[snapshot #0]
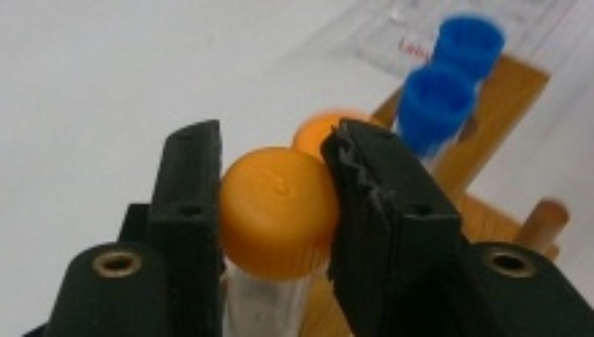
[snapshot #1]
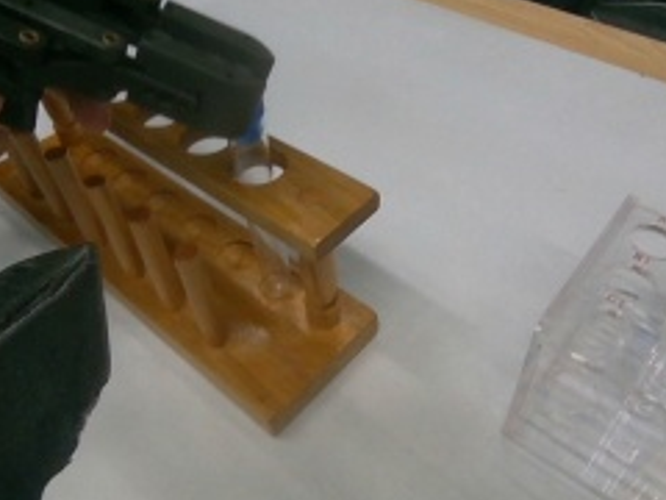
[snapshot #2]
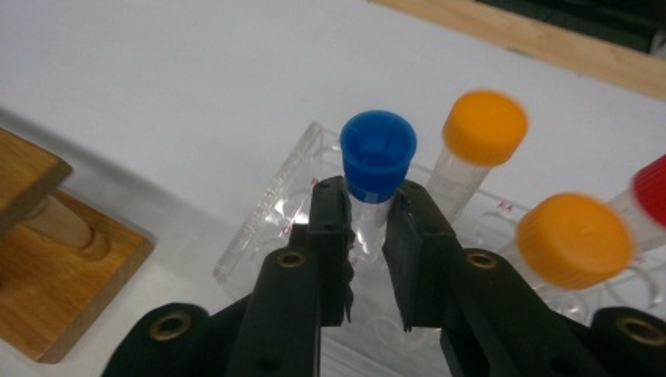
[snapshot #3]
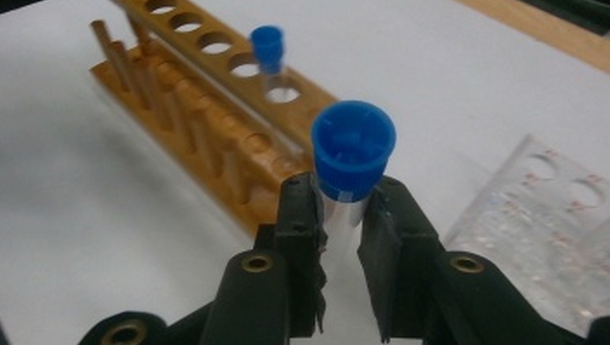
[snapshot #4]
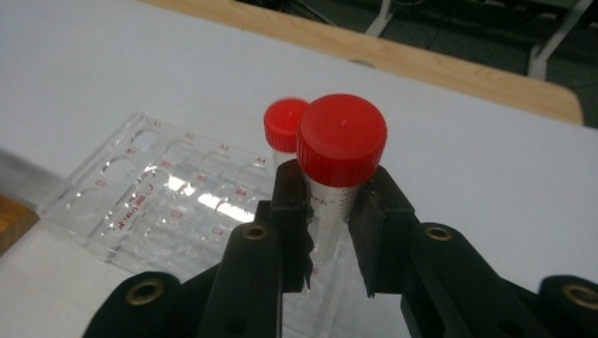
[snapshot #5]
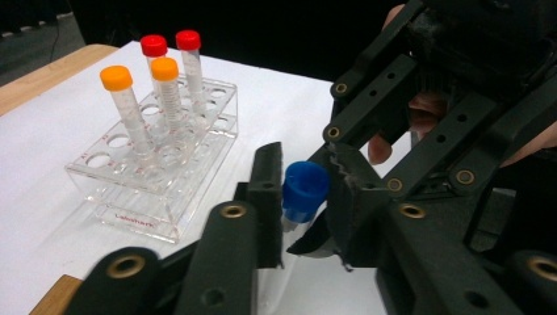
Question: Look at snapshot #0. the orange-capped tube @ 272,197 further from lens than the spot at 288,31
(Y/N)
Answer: N

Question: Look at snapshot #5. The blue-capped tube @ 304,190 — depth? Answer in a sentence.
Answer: From the look of it, the blue-capped tube @ 304,190 is 89 mm from the camera.

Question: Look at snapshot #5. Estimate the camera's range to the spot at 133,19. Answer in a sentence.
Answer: From the lens, the spot at 133,19 is about 1248 mm away.

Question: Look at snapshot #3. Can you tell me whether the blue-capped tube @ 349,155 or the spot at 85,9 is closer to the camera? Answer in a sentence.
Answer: From the camera's viewpoint, the closer of the blue-capped tube @ 349,155 and the spot at 85,9 is the blue-capped tube @ 349,155.

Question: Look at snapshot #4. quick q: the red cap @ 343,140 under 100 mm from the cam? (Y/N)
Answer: Y

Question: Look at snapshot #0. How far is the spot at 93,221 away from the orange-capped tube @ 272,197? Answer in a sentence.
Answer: A straight line from the spot at 93,221 to the orange-capped tube @ 272,197 would be 187 mm long.

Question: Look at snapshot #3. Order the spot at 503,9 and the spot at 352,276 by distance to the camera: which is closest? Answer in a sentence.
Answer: Looking at the spot at 503,9 and the spot at 352,276, what sits nearer the lens is the spot at 352,276.

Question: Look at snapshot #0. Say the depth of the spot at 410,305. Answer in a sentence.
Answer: The distance from the camera to the spot at 410,305 is 78 mm.

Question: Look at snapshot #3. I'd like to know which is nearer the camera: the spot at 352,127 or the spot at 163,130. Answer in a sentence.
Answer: Between the spot at 352,127 and the spot at 163,130, the one that comes first in depth is the spot at 352,127.

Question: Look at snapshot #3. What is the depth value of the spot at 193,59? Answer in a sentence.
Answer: The range from the camera to the spot at 193,59 is 233 mm.

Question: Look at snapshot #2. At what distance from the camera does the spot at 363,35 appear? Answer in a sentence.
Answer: The camera is separated from the spot at 363,35 by 306 mm.

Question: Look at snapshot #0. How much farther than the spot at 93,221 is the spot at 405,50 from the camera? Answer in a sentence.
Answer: The offset in depth of the spot at 405,50 relative to the spot at 93,221 is 78 mm.

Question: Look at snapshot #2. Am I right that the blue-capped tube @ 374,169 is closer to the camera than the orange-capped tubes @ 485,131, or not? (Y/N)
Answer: Y

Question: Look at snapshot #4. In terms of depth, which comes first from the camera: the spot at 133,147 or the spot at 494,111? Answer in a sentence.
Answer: For the spot at 133,147 versus the spot at 494,111, closer to the camera is the spot at 133,147.

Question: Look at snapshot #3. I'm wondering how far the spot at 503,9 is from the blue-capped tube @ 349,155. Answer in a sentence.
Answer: Measured point to point, the blue-capped tube @ 349,155 and the spot at 503,9 are 491 mm apart.

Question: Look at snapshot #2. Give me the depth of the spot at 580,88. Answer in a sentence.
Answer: The spot at 580,88 lies at roughly 282 mm from the camera.

